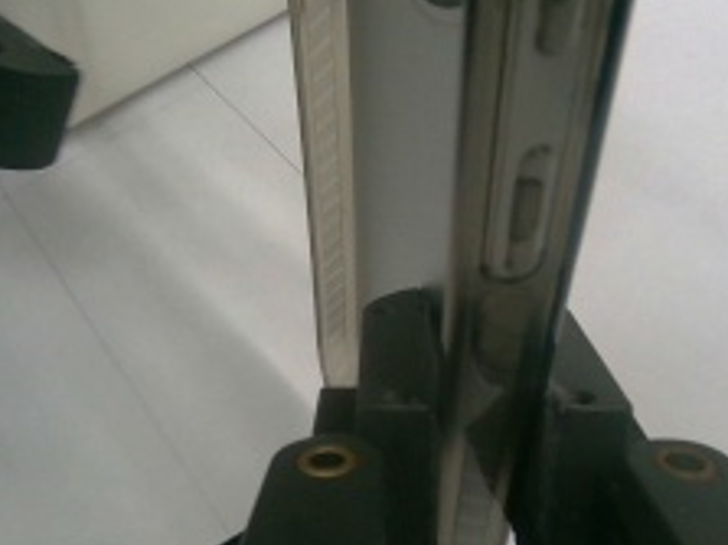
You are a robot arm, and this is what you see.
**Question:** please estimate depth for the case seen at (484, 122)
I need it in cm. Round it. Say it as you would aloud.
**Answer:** Six centimetres.

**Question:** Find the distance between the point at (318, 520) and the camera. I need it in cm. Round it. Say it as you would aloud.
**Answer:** Six centimetres.

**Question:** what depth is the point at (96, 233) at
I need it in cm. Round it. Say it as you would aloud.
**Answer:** Twenty-seven centimetres.

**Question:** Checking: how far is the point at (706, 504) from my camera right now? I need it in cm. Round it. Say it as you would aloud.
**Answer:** Six centimetres.

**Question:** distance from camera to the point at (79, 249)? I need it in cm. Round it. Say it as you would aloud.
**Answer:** Twenty-six centimetres.

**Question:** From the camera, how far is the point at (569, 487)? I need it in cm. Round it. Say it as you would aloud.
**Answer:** Seven centimetres.

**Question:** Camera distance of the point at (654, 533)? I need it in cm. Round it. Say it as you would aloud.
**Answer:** Six centimetres.

